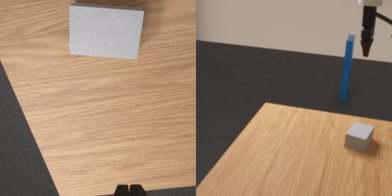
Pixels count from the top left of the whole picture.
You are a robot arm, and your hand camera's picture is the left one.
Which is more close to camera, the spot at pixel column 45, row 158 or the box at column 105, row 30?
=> The box at column 105, row 30
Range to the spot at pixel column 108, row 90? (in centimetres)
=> About 45.4 cm
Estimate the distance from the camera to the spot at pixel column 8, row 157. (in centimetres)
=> About 183.3 cm
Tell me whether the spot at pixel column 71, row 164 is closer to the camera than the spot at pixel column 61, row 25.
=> No
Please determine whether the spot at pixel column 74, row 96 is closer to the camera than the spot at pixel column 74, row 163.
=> Yes
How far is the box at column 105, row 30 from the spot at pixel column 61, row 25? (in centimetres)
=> About 9.9 cm
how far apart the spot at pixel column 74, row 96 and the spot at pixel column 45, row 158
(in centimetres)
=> About 20.2 cm
